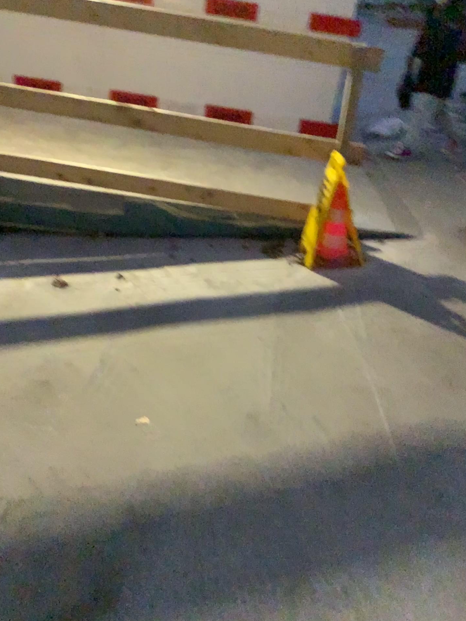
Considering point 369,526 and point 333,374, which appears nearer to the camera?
point 369,526

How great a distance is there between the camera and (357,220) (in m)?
3.58

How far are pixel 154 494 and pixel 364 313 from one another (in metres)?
1.42

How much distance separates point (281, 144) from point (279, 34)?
0.61 m

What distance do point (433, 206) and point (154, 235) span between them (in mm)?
2143

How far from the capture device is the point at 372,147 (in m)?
4.58

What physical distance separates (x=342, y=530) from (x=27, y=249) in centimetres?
263

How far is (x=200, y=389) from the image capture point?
7.00ft

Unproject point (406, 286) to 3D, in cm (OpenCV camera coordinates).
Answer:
(96, -13, 284)

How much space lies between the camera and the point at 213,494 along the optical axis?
1.68m

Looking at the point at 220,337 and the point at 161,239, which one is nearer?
the point at 220,337

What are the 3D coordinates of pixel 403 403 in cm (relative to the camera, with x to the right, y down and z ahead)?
(67, 37, 203)

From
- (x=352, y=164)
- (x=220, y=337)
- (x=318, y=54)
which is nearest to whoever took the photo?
(x=220, y=337)

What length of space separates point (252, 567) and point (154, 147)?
3.53m

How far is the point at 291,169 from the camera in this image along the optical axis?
13.7 feet

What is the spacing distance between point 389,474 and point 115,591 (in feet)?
3.05

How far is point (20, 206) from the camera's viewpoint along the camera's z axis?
3467 mm

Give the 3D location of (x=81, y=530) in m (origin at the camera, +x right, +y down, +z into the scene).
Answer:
(-0.47, 0.68, 1.60)

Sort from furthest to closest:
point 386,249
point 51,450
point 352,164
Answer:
point 352,164 → point 386,249 → point 51,450

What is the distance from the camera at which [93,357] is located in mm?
2351

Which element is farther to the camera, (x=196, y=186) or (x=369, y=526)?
(x=196, y=186)

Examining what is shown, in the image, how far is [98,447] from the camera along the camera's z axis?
6.16ft

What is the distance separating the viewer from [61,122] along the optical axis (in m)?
4.25
